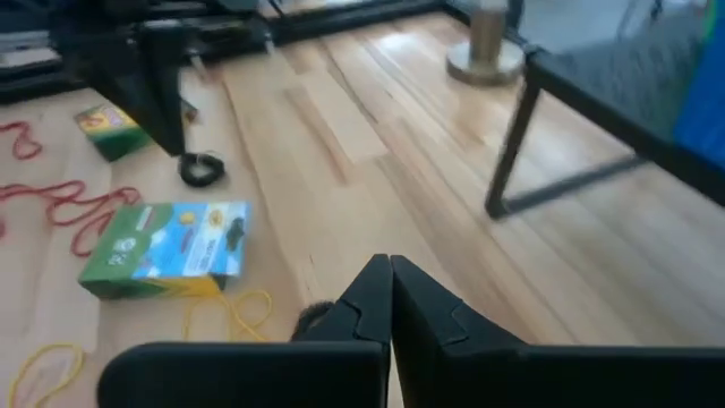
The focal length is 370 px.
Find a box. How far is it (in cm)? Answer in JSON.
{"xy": [170, 249], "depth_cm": 27.2}
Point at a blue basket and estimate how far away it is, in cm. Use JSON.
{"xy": [700, 122], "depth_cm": 14.5}
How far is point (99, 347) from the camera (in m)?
0.25
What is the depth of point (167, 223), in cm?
28.9
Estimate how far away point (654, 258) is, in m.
0.28
